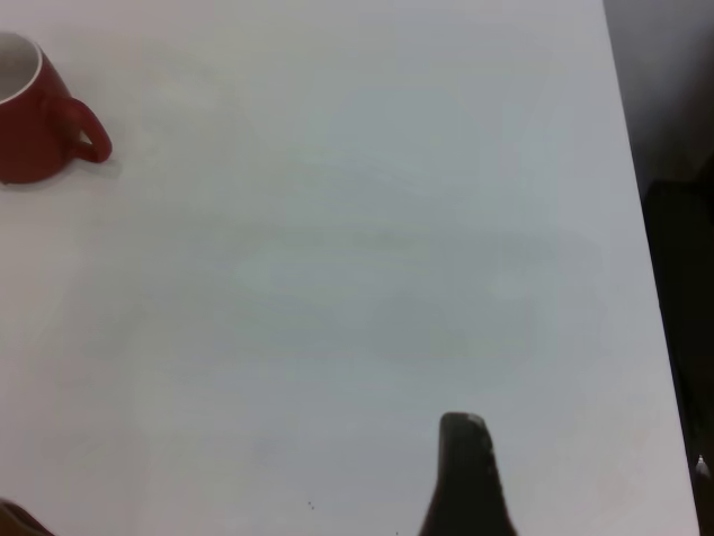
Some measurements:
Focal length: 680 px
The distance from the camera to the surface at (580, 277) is 529 millimeters.
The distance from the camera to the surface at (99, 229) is 534 millimeters.
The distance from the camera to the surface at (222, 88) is 608 millimeters.
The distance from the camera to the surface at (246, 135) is 583 millimeters.
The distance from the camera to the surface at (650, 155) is 1079 millimeters.
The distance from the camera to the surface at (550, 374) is 490 millimeters.
